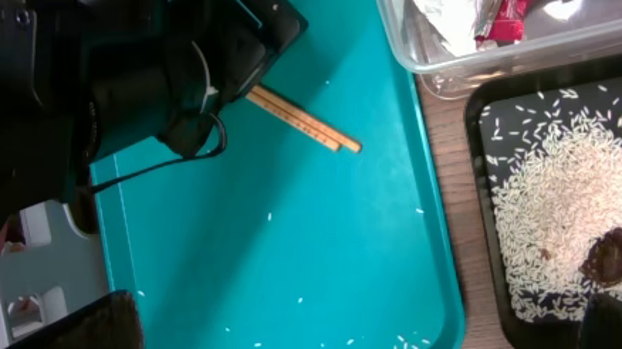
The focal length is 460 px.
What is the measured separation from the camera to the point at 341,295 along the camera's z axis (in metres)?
0.377

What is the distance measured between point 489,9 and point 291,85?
0.167 m

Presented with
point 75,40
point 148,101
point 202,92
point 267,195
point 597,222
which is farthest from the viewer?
point 267,195

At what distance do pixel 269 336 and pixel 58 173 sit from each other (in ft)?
0.867

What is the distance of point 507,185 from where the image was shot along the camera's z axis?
0.328 metres

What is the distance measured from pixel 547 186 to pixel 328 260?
17.8 centimetres

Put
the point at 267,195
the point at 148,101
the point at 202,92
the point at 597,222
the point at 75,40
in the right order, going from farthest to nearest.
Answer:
the point at 267,195
the point at 597,222
the point at 202,92
the point at 148,101
the point at 75,40

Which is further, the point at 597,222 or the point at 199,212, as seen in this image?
the point at 199,212

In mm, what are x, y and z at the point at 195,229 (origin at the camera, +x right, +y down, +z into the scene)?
(-101, 48, 423)

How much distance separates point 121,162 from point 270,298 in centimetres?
19.0

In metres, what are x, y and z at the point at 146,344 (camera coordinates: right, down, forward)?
(-0.147, 0.154, 0.443)

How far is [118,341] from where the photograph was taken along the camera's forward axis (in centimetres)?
9.4

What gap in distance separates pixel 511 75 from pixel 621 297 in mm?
173

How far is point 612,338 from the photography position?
0.080m

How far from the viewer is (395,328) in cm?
36.2

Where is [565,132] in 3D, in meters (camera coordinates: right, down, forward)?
(0.183, -0.030, 0.312)

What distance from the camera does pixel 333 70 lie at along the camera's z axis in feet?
1.226

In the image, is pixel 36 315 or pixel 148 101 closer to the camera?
pixel 148 101

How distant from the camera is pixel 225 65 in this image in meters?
0.285

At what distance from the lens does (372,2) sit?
36.0 centimetres

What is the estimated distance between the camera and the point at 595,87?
0.997 ft

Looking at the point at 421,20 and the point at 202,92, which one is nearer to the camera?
the point at 202,92

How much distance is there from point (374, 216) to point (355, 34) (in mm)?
147
